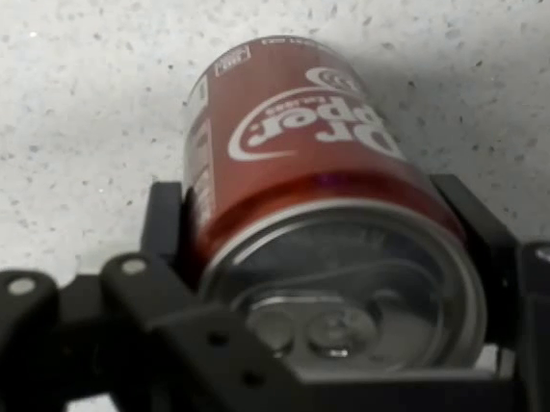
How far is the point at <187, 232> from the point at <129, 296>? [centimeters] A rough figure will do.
4

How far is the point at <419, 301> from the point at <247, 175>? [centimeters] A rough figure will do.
4

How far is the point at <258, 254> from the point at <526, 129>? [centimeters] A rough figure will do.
13

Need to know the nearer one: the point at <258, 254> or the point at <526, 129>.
point at <258, 254>

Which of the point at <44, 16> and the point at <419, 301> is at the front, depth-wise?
point at <419, 301>

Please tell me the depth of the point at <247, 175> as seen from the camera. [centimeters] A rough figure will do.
14

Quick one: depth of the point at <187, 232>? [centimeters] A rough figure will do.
15

